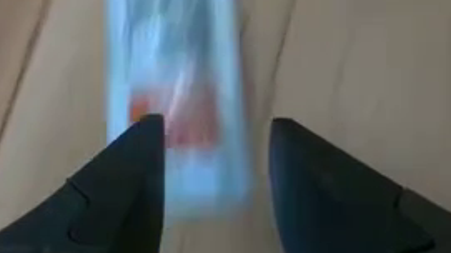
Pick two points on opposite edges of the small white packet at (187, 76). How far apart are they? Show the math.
Real span ≈ 3.2 cm
Edges: (108, 84), (239, 72)
Span in the image = √((239 − 108)² + (84 − 72)²) = 132 px
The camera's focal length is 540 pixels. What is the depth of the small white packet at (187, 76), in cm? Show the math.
Distance = focal length × real span ÷ span in the image = 540 × 3.2 ÷ 132 = 13.1 cm
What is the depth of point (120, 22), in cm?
13.6
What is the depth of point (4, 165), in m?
0.130
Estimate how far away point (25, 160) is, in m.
0.129
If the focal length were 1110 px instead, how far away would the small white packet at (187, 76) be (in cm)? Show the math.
Distance = focal length × real span ÷ span in the image = 1110 × 3.2 ÷ 132 = 26.9 cm
